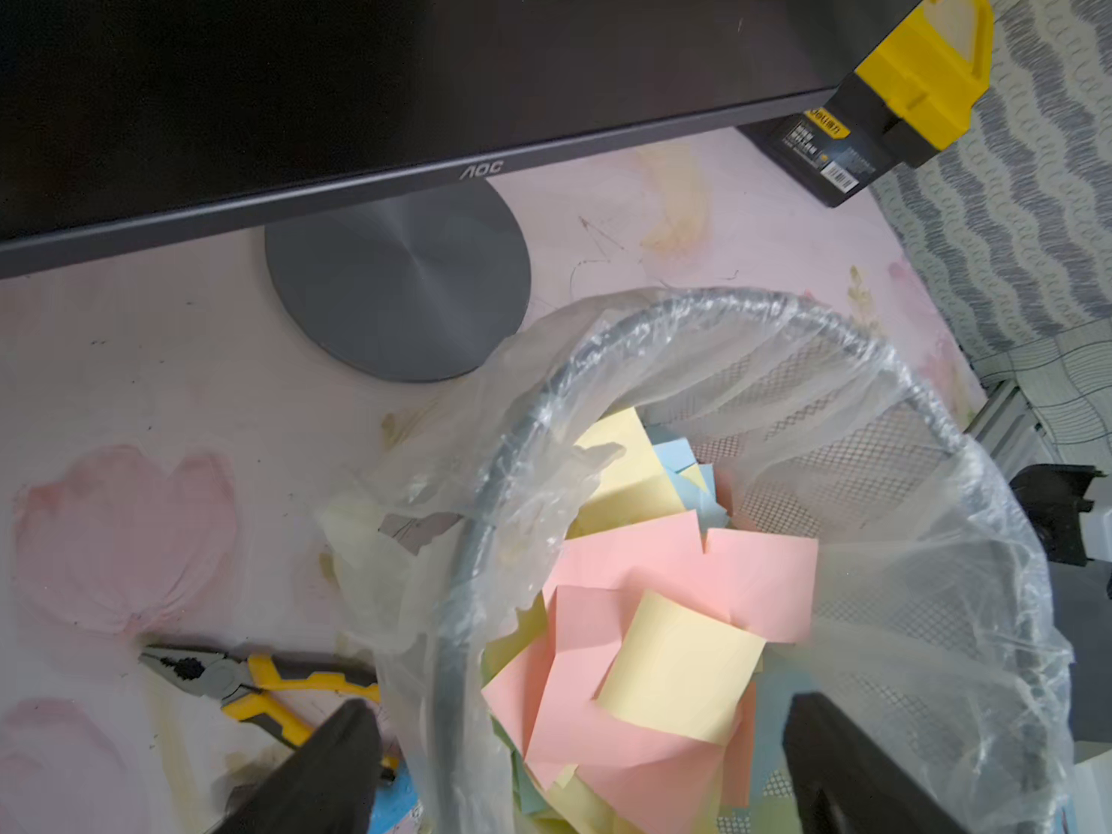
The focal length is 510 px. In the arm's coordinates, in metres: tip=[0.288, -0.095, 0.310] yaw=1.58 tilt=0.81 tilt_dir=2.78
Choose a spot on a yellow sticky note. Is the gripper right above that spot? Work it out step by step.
Yellow sticky note: at (681, 670)
Spot straight below the gripper: (440, 630)
Error right in the picture ≈ 0.089 m
Error up in the picture ≈ -0.009 m
Picture right, in the arm's axes = (cos(yaw), sin(yaw)) = (cos(1.58), sin(1.58)) = (-0.009, 1.000)
Picture up, in the arm's axes = (-sin(yaw), cos(yaw)) = (-1.000, -0.009)
Move = error right * picture right + error up * picture up = 0.089 * (-0.009, 1.000) + (-0.009) * (-1.000, -0.009) = (0.008, 0.089) m
Goal = tip + move = (0.288, -0.095) + (0.008, 0.089) = (0.296, -0.006) m
Distance to move = sqrt(0.008^2 + 0.089^2) = 0.089 m
Lined up (within 0.02 m)? 0.089 >= 0.02, so no
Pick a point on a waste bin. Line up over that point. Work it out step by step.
Waste bin: at (842, 458)
Spot straight below the gripper: (440, 630)
Error right in the picture ≈ 0.157 m
Error up in the picture ≈ 0.080 m
Picture right, in the arm's axes = (cos(yaw), sin(yaw)) = (cos(1.58), sin(1.58)) = (-0.009, 1.000)
Picture up, in the arm's axes = (-sin(yaw), cos(yaw)) = (-1.000, -0.009)
Move = error right * picture right + error up * picture up = 0.157 * (-0.009, 1.000) + 0.080 * (-1.000, -0.009) = (-0.081, 0.156) m
Goal = tip + move = (0.288, -0.095) + (-0.081, 0.156) = (0.207, 0.061) m
Distance to move = sqrt((-0.081)^2 + 0.156^2) = 0.176 m
Lined up before the move (within 0.02 m)? 0.176 >= 0.02, so no
